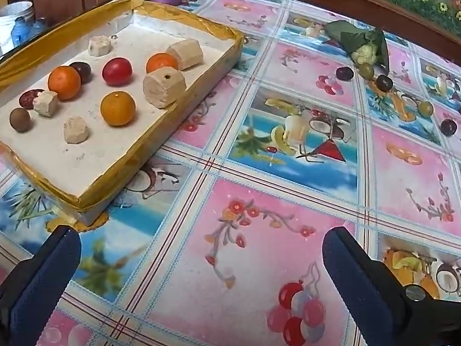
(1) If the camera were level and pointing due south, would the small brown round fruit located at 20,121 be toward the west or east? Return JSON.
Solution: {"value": "east"}
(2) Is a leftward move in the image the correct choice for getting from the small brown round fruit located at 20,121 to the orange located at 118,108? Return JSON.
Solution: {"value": "no"}
